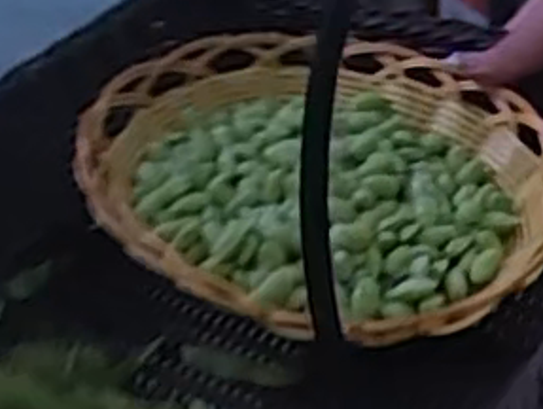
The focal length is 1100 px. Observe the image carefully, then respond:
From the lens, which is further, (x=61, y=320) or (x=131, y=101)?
(x=131, y=101)

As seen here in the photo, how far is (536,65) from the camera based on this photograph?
464mm

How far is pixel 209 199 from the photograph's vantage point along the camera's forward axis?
0.466m

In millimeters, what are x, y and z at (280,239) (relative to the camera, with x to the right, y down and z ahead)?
(4, 14, 434)

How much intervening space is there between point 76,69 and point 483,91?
0.624 ft

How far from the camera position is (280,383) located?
0.423 metres

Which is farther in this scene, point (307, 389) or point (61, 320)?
point (61, 320)

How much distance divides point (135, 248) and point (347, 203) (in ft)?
0.282

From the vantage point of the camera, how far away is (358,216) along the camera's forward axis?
0.445m

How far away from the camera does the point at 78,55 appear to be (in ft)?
1.768

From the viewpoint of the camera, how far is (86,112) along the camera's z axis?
1.677 ft

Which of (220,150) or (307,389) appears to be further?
(220,150)

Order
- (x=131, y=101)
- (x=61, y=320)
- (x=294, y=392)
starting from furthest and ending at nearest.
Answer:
(x=131, y=101) → (x=61, y=320) → (x=294, y=392)

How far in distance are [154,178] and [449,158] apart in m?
0.129

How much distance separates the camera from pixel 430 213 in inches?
17.54

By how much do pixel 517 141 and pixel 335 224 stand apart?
9.3 cm

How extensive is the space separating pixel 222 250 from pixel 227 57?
13.4 cm

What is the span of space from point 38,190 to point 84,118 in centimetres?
3.8

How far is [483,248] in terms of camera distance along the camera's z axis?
43.2cm

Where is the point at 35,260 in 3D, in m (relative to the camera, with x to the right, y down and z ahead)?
(-0.101, 0.025, 0.491)

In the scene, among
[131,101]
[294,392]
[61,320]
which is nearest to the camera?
[294,392]

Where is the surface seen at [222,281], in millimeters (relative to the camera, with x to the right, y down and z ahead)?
(-19, 30, 427)

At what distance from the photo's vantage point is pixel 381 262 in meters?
0.434
